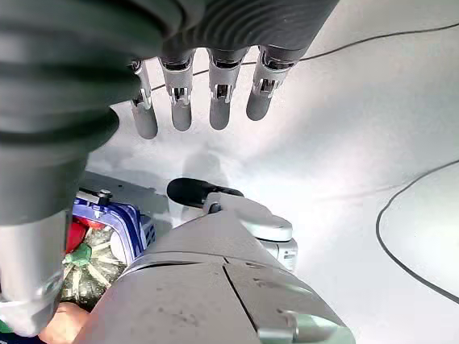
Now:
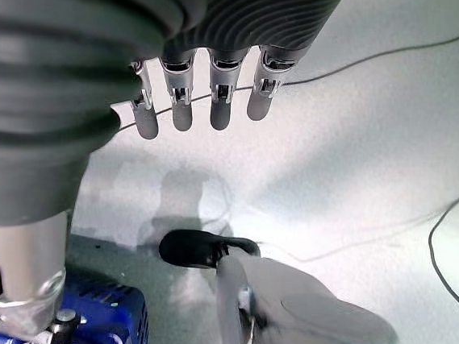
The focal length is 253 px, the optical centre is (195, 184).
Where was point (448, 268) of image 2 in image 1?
out of view
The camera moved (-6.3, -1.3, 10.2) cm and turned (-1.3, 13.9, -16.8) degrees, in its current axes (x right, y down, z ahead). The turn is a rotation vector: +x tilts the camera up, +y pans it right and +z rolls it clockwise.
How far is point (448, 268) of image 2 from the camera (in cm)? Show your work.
In image 1: out of view, so can't triangulate
Depth by eye ≈ 54.1 cm
